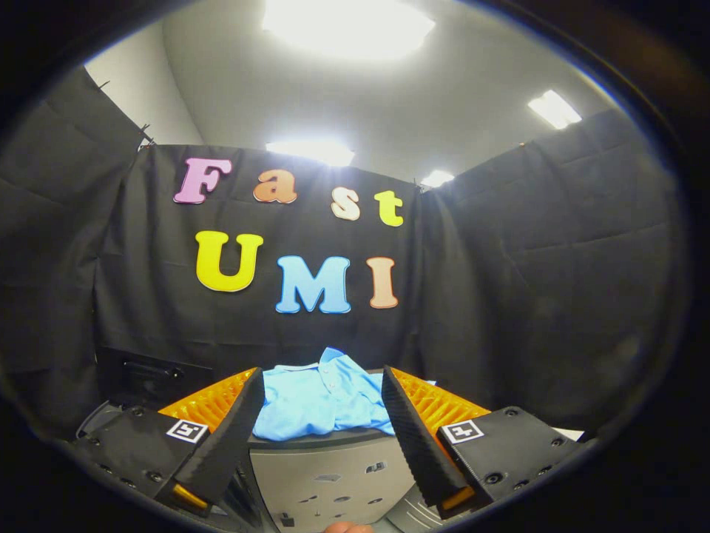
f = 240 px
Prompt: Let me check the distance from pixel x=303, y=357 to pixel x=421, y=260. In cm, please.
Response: 89

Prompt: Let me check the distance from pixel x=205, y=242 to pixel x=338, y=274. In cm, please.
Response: 68

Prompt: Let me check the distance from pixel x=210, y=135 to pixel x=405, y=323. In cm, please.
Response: 271

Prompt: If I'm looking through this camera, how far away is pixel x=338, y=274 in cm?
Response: 119

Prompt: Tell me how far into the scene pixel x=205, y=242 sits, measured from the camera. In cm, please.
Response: 98

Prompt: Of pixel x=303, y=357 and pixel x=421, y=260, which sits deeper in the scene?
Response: pixel x=421, y=260

